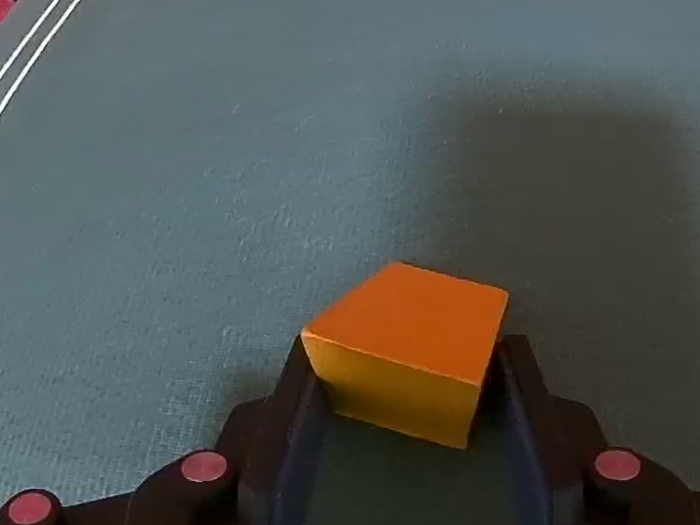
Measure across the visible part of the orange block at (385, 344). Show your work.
True size ≈ 3.2 cm
Opposite edges: (307, 323), (489, 372)
Size in pixels = sqrt((489 - 307)^2 + (372 - 323)^2) = 188 px
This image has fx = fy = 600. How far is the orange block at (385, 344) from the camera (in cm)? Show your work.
Depth = focal length * true size / size in pixels = 600 * 3.2 / 188 = 10.2 cm
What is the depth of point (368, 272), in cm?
15.2
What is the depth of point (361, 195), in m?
0.169
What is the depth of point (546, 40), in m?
0.218
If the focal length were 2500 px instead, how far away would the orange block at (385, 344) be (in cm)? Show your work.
Depth = focal length * true size / size in pixels = 2500 * 3.2 / 188 = 42.6 cm
